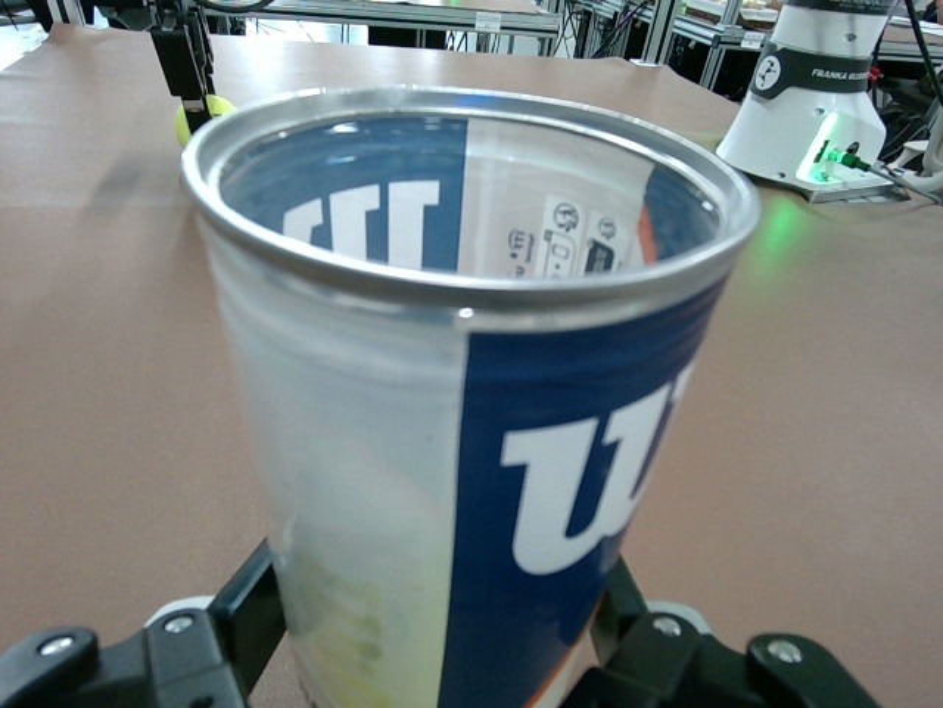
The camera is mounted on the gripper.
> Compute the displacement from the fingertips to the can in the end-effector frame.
1.0 centimeters right, 8.0 centimeters up, 8.9 centimeters back.
